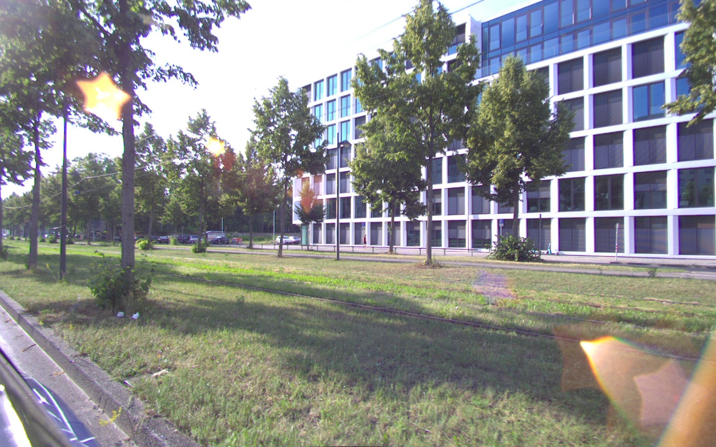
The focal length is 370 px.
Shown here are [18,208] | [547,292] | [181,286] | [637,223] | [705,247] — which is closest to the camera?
[547,292]

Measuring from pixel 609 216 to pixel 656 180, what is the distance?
398cm

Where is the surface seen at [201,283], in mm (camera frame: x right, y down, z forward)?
(-4438, 1752, 10948)

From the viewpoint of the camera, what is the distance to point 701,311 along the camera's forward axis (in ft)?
21.6

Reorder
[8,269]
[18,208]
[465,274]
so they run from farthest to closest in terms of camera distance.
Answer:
1. [18,208]
2. [8,269]
3. [465,274]

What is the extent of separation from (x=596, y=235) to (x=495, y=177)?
16.2m

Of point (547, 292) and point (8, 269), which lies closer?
point (547, 292)

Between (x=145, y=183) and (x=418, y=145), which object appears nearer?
(x=418, y=145)

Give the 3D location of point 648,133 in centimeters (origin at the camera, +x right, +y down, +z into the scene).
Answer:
(2320, -677, 2916)

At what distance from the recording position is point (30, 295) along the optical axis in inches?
328

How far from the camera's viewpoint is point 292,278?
12.1m

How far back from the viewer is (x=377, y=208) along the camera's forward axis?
31.3 meters

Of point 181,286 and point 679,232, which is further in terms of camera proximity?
point 679,232

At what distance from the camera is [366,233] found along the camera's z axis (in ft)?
156

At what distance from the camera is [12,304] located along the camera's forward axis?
720cm

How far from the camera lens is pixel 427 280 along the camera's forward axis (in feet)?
37.1

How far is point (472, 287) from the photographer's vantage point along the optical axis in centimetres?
984

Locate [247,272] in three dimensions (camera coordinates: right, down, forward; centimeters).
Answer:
(-393, 183, 1396)

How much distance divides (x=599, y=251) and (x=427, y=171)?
24.1m

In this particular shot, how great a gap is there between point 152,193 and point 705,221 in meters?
46.7

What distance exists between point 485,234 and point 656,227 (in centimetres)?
1337

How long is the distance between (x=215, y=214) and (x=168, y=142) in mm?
22338

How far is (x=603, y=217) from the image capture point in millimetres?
30989
